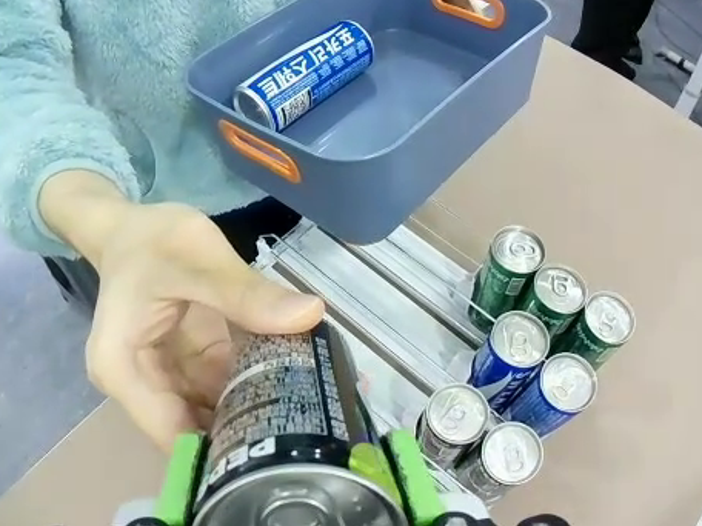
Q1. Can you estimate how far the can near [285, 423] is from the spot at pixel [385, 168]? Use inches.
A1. 9.8 in

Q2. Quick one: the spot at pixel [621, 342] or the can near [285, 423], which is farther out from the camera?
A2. the spot at pixel [621, 342]

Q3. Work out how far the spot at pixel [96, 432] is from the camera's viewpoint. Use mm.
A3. 535 mm

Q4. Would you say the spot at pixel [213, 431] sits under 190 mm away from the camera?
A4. yes

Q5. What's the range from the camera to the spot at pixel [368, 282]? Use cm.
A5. 63.3 cm

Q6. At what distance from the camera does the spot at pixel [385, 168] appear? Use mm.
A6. 347 mm

